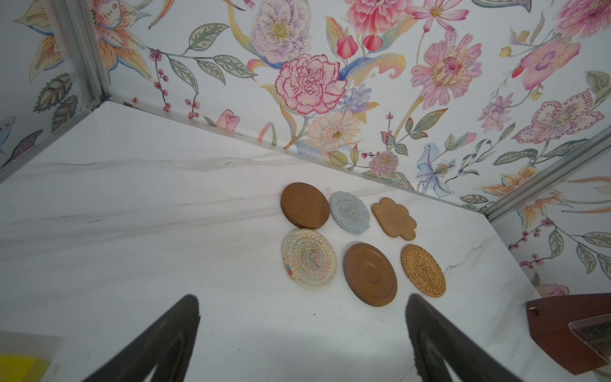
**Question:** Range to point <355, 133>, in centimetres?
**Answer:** 56.6 centimetres

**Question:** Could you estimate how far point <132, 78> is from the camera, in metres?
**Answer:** 0.467 metres

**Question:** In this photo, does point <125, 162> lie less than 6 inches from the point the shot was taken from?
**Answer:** no

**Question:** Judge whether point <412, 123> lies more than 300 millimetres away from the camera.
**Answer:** yes

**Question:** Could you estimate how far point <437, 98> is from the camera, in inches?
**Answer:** 20.3 inches

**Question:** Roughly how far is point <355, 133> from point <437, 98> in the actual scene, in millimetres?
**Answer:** 202 millimetres

